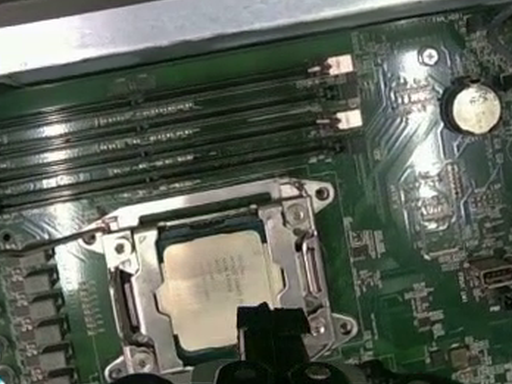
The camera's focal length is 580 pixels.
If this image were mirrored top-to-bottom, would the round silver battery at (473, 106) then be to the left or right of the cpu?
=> Right.
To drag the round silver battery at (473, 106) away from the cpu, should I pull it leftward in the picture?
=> No.
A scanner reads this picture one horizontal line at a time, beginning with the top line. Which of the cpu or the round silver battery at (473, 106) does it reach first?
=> The round silver battery.
